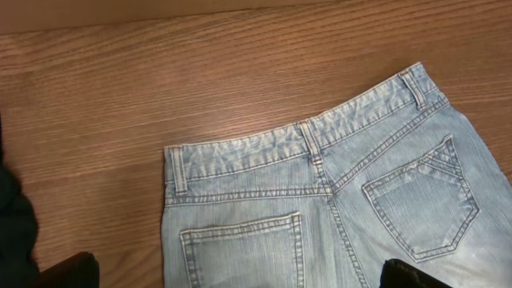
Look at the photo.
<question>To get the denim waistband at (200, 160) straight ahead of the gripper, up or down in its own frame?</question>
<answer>down</answer>
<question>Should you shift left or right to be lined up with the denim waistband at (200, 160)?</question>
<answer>left</answer>
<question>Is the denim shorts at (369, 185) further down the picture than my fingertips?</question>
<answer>no</answer>
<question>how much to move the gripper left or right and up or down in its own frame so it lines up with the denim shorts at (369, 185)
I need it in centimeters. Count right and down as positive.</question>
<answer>(15.7, 11.0)</answer>
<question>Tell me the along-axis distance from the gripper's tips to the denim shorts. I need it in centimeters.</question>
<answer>24.4</answer>
